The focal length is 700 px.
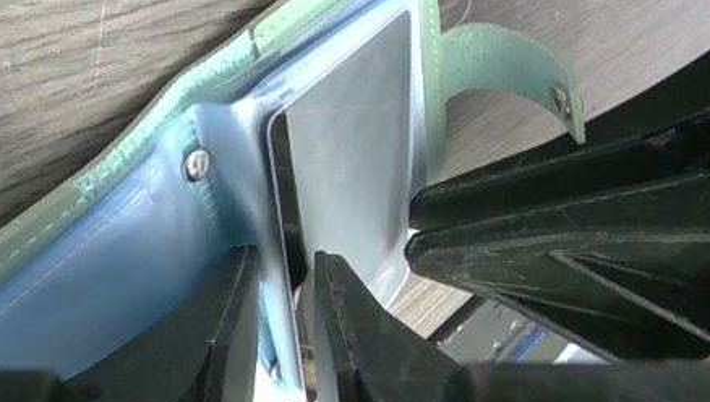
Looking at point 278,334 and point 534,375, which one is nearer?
point 534,375

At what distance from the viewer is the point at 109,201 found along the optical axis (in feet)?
0.381

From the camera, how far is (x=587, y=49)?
28.8 centimetres

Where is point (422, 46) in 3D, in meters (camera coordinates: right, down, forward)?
(0.016, -0.038, 0.173)

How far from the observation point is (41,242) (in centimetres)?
10.9

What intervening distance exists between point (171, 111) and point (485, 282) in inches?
4.15

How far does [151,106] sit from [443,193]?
0.096m

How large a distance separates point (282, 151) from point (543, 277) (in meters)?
0.087

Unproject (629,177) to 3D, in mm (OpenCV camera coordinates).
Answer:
(71, -6, 188)

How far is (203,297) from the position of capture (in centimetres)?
11.2

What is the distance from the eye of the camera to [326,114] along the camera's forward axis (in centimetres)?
14.7

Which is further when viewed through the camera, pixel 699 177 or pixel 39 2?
pixel 699 177

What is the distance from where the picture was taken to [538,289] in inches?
7.61

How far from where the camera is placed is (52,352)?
0.115 metres

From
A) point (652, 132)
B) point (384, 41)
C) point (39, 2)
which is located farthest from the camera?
point (652, 132)

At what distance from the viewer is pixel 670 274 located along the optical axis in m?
0.187

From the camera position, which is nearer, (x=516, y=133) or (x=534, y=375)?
(x=534, y=375)

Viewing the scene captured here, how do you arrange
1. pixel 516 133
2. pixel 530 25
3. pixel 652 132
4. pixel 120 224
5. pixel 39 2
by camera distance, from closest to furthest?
1. pixel 39 2
2. pixel 120 224
3. pixel 652 132
4. pixel 530 25
5. pixel 516 133

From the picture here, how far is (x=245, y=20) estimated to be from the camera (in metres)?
0.130

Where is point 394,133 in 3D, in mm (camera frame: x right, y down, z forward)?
(9, -17, 173)

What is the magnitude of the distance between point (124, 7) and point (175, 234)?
0.142 ft

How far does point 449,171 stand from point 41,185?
14.4cm

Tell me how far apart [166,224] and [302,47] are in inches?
1.76
